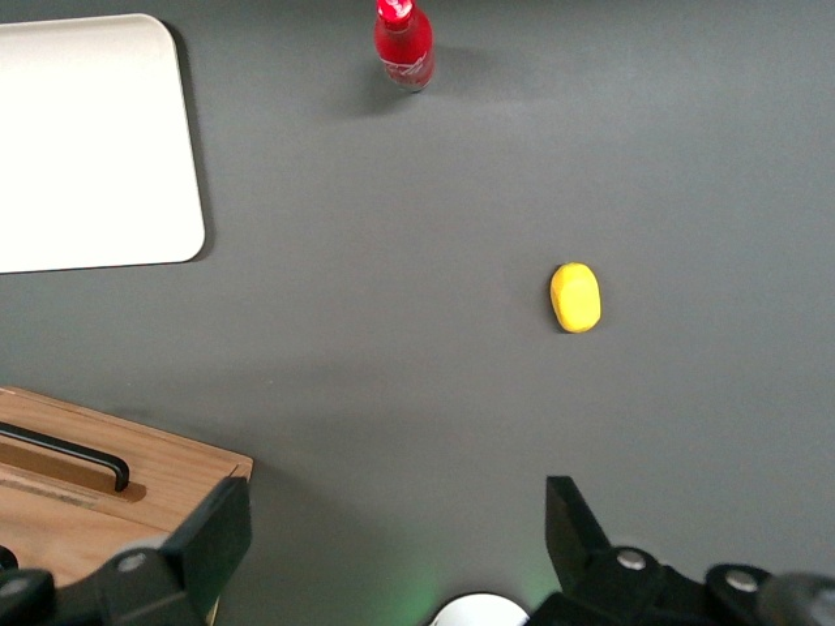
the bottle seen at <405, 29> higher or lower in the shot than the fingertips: higher
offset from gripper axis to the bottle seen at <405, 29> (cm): 1 to the left / 24 up
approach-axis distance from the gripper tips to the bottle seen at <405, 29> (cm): 27
